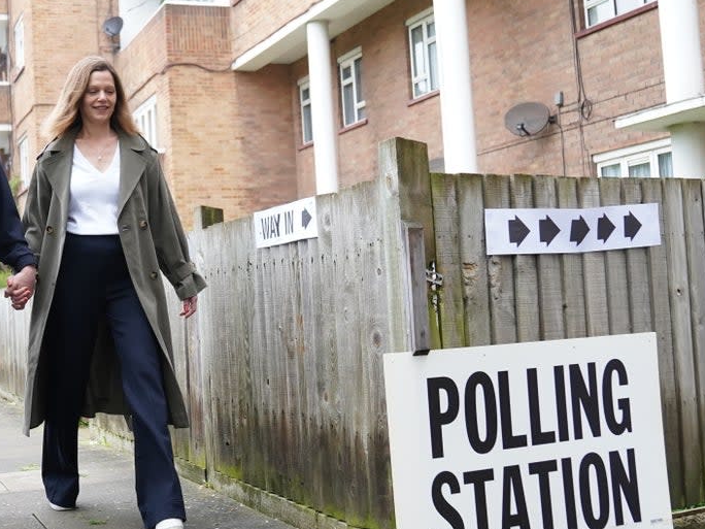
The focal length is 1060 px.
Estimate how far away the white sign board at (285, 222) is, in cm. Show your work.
Opposite edges: (253, 230), (317, 216)
Real size ~ 30.9 cm
Size in pixels = sqrt((317 - 253)**2 + (230 - 216)**2) = 66 px
Distance from the camera = focal length * real size / size in pixels = 1060 * 30.9 / 66 = 496.3 cm
